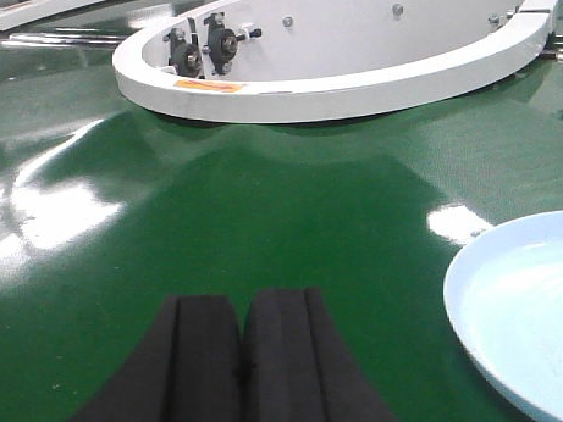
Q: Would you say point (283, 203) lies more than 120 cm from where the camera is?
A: nope
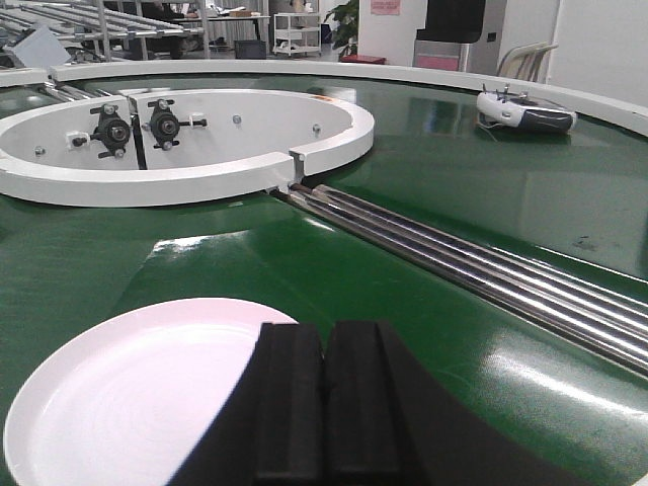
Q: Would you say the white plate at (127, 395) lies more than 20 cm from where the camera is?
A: yep
